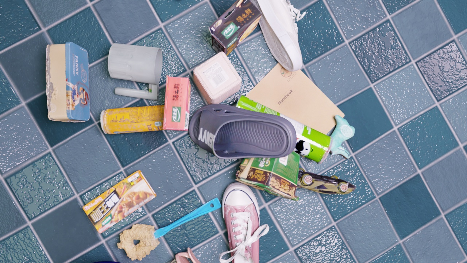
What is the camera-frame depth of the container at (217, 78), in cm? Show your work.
Opposite edges: (205, 61), (228, 97)
True size across the view ≈ 9.7 cm
Size in the image = √((228 - 205)² + (97 - 61)²) = 43 px
Focal length ≈ 330 px
Distance from the camera = focal length · true size / size in the image = 330 · 9.7 / 43 = 74.4 cm
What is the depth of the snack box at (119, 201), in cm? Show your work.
Opposite edges: (91, 221), (149, 183)
True size across the view ≈ 16.3 cm
Size in the image = √((149 - 91)² + (221 - 183)²) = 69 px
Distance from the camera = focal length · true size / size in the image = 330 · 16.3 / 69 = 78.0 cm
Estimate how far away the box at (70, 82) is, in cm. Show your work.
Opposite edges: (67, 42), (67, 122)
True size across the view ≈ 17.7 cm
Size in the image = 122 - 42 = 80 px
Distance from the camera = focal length · true size / size in the image = 330 · 17.7 / 80 = 73.0 cm
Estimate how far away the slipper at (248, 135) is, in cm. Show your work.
Opposite edges: (189, 124), (295, 147)
True size across the view ≈ 22.8 cm
Size in the image = √((295 - 189)² + (147 - 124)²) = 108 px
Distance from the camera = focal length · true size / size in the image = 330 · 22.8 / 108 = 69.7 cm
